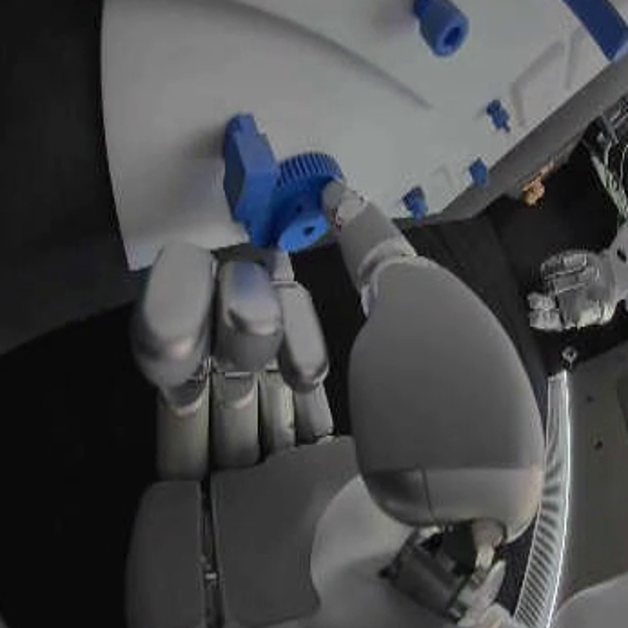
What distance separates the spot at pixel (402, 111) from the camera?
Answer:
Roughly 4.3 in.
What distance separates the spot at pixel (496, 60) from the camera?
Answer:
Roughly 3.3 in.
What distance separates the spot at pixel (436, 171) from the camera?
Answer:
Roughly 7.9 in.
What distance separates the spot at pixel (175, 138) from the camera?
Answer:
Roughly 2.8 in.
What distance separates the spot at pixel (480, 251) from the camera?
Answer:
Roughly 57.3 in.
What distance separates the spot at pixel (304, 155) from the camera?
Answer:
Roughly 4.4 in.
